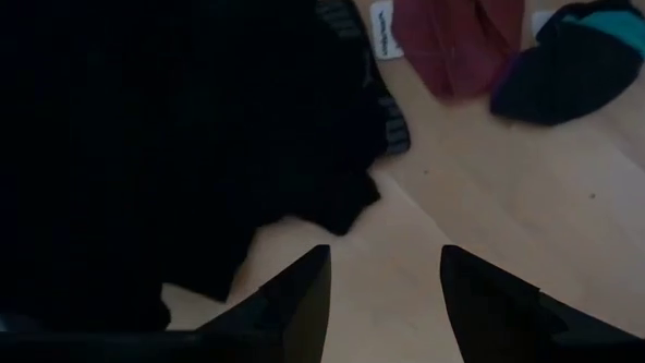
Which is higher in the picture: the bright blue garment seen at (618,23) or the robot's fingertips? the bright blue garment seen at (618,23)
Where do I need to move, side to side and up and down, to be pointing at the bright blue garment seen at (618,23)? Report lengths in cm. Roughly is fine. 17 cm to the right, 8 cm up
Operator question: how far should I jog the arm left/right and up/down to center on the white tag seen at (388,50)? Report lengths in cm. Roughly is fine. 2 cm to the right, 7 cm up
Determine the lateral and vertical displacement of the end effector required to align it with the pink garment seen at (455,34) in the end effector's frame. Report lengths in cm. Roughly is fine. 7 cm to the right, 8 cm up
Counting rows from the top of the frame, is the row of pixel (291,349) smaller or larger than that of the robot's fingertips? larger
